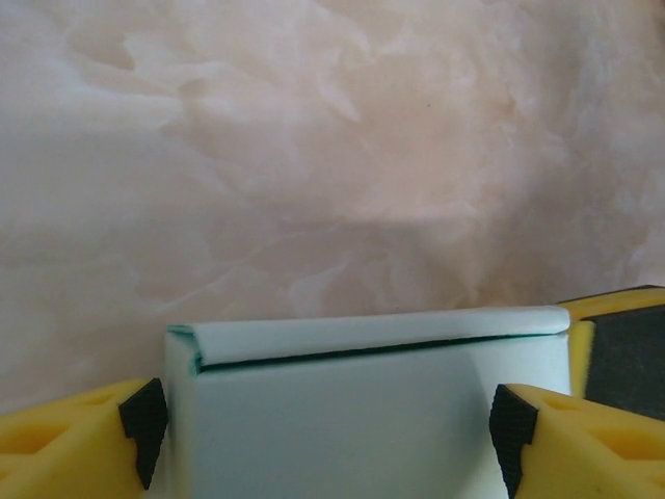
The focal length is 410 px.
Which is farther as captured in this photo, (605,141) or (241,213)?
(605,141)

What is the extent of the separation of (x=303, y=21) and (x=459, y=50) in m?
0.071

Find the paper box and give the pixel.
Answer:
(364, 416)

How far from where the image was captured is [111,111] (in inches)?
4.02

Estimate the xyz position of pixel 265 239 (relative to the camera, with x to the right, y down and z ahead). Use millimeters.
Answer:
(-17, -4, 119)

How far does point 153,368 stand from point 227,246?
0.036 m

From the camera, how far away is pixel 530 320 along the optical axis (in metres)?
0.105

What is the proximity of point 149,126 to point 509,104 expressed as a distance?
0.149 m

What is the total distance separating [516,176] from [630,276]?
97 mm

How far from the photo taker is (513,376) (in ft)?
0.333

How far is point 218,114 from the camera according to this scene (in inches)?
4.54

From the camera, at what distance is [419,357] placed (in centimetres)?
8.8

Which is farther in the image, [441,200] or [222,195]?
[441,200]

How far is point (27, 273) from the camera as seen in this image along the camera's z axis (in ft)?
0.298

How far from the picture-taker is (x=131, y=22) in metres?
0.106

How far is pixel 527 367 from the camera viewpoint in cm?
10.4

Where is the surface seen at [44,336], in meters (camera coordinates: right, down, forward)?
(-0.064, 0.019, 0.091)

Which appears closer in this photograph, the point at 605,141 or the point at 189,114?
the point at 189,114
